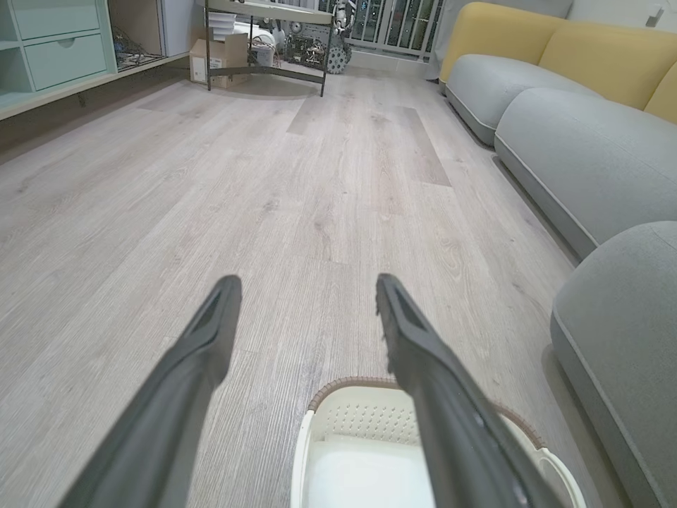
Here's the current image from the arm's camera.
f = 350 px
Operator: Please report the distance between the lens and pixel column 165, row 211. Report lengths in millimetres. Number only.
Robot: 953
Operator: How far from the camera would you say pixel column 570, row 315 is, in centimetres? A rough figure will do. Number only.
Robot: 65
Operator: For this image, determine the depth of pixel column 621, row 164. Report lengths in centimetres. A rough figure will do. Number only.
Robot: 93
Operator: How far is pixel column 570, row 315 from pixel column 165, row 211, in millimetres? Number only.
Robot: 998
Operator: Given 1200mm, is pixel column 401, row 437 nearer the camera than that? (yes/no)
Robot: Yes
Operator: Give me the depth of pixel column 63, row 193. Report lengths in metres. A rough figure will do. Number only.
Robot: 0.95
